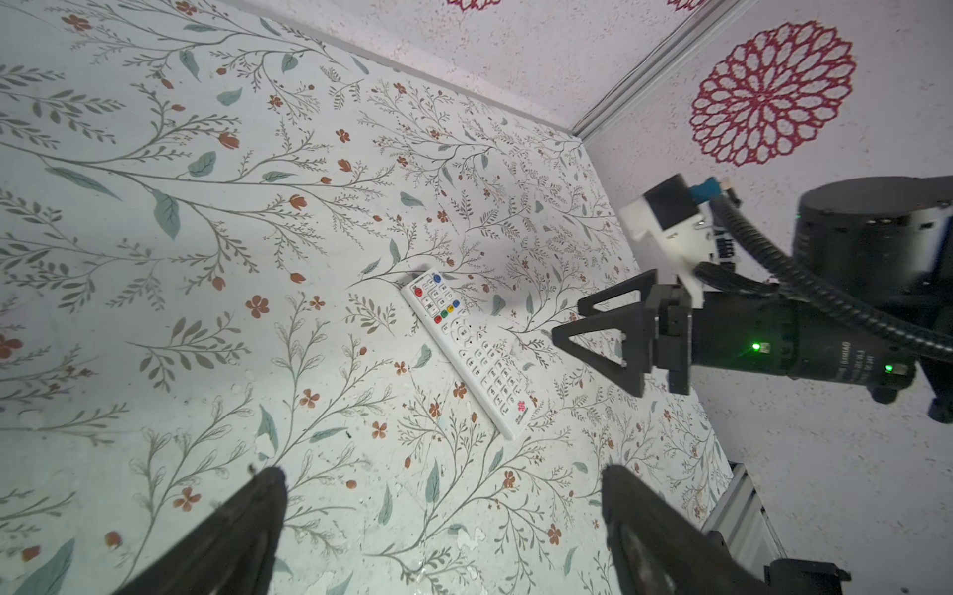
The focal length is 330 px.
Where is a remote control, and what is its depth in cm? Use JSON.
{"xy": [494, 381], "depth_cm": 34.2}
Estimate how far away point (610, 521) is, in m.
0.093
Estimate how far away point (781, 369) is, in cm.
22.5
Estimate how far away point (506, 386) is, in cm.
34.5
